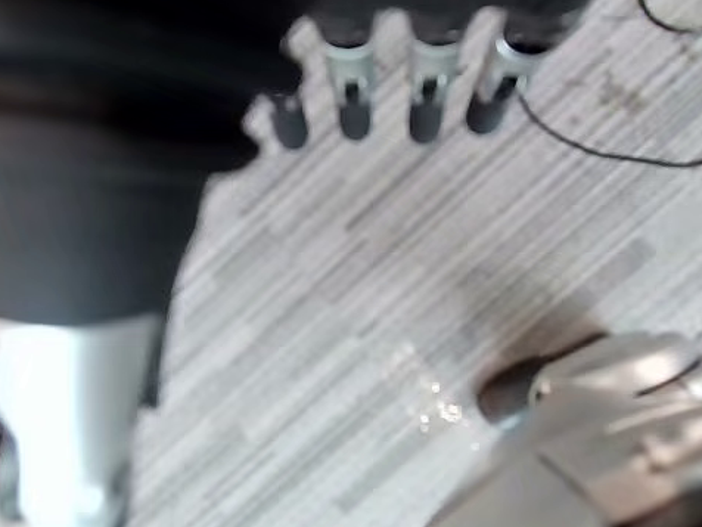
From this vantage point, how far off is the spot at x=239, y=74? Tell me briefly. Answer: Close to 3.1 in.
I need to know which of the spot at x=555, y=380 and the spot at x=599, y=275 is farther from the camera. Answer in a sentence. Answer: The spot at x=599, y=275 is farther.
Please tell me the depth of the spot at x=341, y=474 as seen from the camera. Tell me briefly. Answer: Somewhere near 23.2 in.
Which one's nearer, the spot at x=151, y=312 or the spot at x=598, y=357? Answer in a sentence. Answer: That would be the spot at x=151, y=312.
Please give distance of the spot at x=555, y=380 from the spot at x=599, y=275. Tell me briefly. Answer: About 13.3 in apart.
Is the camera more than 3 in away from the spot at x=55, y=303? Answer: Yep
